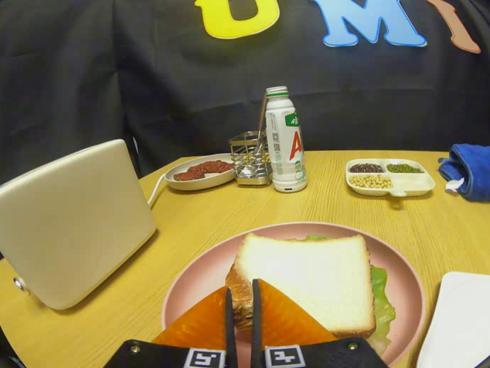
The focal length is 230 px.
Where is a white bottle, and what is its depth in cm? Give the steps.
Location: (285, 140)
Opposite edges: (266, 142), (301, 137)
Size in pixels = sqrt((301 - 266)^2 + (142 - 137)^2) = 35 px
True size: about 5.9 cm
Distance from the camera = focal length * true size / size in pixels = 230 * 5.9 / 35 = 38.8 cm
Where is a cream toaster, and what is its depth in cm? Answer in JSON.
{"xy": [69, 222], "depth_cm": 18.1}
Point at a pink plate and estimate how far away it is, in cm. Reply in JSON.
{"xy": [196, 279], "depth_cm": 19.6}
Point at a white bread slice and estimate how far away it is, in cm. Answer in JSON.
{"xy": [309, 279], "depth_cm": 13.9}
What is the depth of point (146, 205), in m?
0.295
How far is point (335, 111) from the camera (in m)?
0.592
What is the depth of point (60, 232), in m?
0.170
